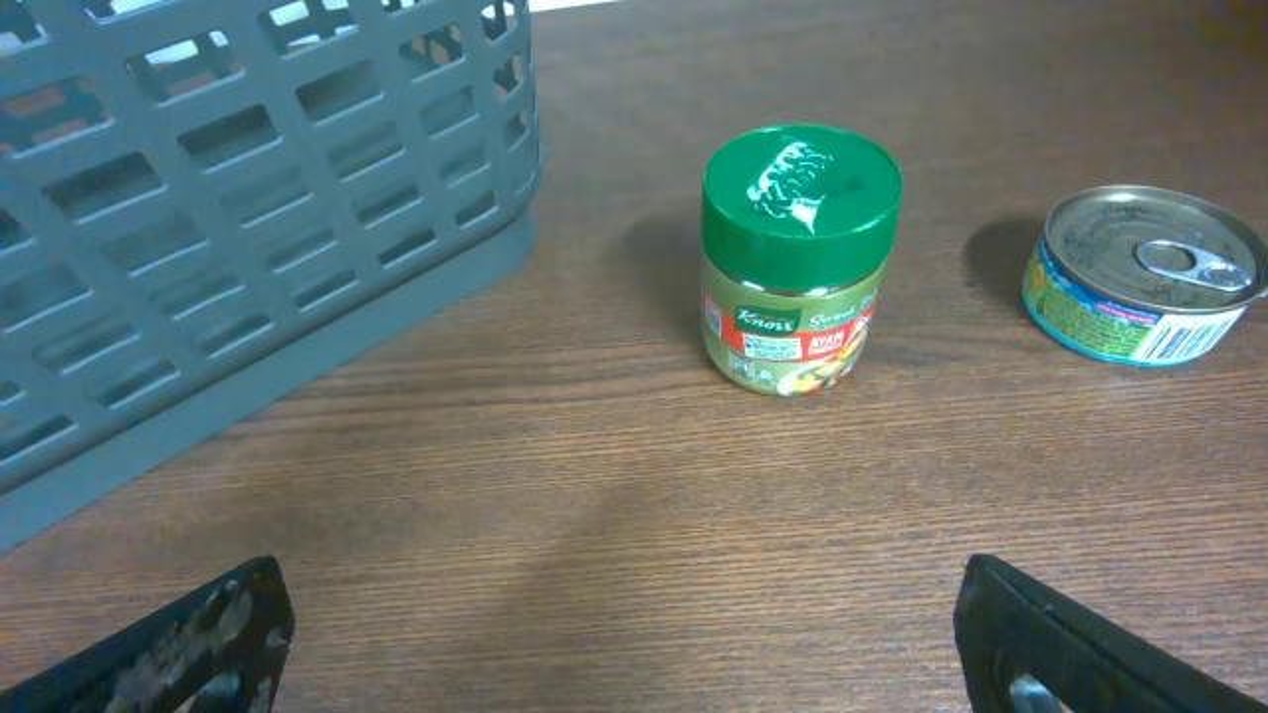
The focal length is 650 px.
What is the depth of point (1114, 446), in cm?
23.4
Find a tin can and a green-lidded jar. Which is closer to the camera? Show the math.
Tin can: at (1146, 274), depth: about 24.5 cm
Green-lidded jar: at (803, 185), depth: about 21.6 cm
Depths: 21.6 < 24.5
Closer to the camera: green-lidded jar
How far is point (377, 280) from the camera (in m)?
0.28
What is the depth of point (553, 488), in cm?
24.6
